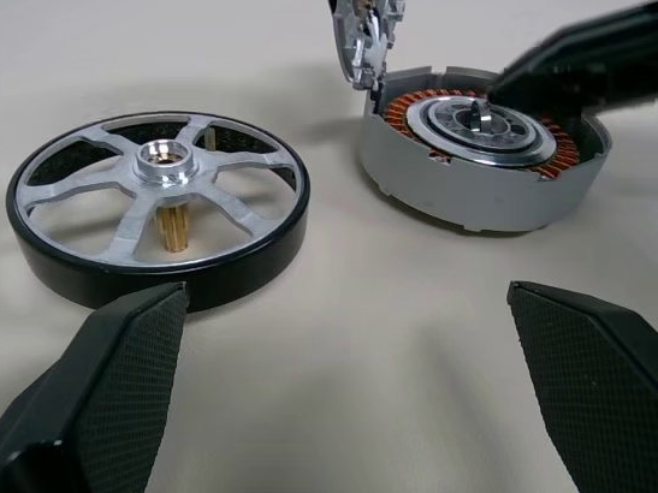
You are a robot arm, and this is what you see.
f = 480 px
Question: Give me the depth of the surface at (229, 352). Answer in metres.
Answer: Approximately 0.126 metres.

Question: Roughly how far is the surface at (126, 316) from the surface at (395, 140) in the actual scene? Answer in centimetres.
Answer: 12.4 centimetres or so.

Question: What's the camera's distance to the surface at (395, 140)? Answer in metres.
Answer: 0.173 metres, roughly.

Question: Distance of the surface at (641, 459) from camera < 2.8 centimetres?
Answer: no

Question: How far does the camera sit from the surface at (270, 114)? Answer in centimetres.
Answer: It's 23.3 centimetres away.

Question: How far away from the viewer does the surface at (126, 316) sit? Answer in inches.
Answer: About 2.9 inches from the camera.

